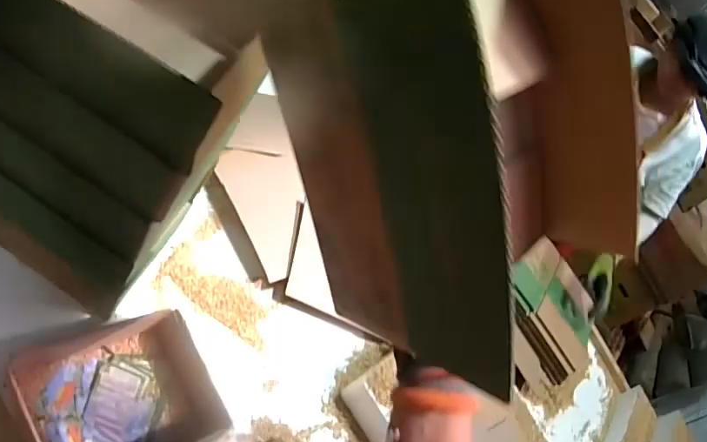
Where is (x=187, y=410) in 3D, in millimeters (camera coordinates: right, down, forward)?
(-208, 247, 638)

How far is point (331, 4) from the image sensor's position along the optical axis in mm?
279

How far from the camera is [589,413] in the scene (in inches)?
49.24

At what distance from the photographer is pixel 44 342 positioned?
58.3 cm

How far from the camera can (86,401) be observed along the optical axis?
570mm

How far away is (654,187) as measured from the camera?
126.4 centimetres

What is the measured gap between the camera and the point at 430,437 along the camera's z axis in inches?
13.96

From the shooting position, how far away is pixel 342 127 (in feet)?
1.048

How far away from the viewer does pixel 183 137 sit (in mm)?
390

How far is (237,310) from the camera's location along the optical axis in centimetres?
78.7

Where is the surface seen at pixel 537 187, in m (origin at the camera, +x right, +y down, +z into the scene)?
(0.162, -0.030, 0.446)
